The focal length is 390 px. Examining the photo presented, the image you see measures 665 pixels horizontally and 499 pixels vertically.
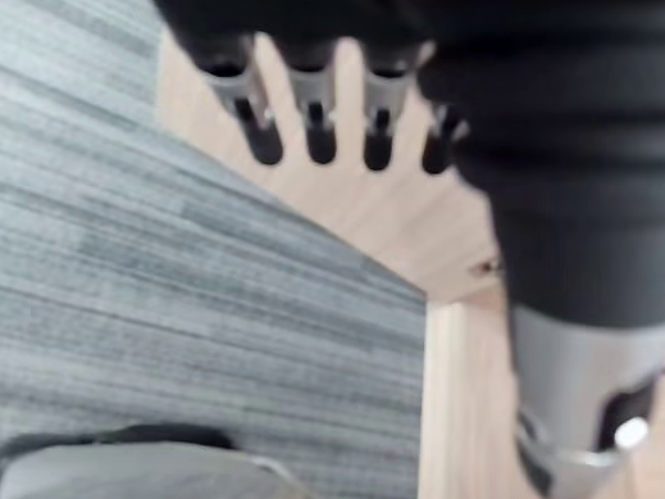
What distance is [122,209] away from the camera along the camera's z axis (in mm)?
441

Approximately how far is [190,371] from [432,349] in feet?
1.002

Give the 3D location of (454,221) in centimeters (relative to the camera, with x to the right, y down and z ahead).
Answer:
(12.5, -3.0, 38.8)

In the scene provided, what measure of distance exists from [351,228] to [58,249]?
0.955ft

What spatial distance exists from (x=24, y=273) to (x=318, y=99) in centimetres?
37.7

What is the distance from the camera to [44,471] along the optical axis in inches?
7.30

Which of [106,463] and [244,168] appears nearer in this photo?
[106,463]

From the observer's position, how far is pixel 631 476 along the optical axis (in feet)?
1.687

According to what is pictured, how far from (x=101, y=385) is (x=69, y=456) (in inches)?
7.14

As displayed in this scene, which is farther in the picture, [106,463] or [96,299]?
[96,299]

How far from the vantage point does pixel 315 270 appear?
0.511 metres

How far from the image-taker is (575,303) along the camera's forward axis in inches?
1.65

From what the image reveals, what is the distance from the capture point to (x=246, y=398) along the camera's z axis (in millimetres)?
416

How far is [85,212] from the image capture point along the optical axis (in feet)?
1.393

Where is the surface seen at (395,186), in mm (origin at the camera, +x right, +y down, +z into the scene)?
(62, -63, 378)

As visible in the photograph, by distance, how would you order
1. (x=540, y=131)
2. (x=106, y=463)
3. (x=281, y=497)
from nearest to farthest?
(x=540, y=131), (x=281, y=497), (x=106, y=463)

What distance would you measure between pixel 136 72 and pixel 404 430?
55.8 cm

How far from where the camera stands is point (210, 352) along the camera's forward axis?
1.378 feet

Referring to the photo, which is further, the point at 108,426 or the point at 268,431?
the point at 268,431

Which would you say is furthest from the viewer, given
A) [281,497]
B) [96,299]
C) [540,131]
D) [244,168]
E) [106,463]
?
[244,168]

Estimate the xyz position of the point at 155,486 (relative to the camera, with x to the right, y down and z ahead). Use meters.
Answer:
(-0.068, 0.092, 0.155)

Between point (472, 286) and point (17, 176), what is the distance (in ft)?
1.626

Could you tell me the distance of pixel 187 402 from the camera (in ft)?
1.290
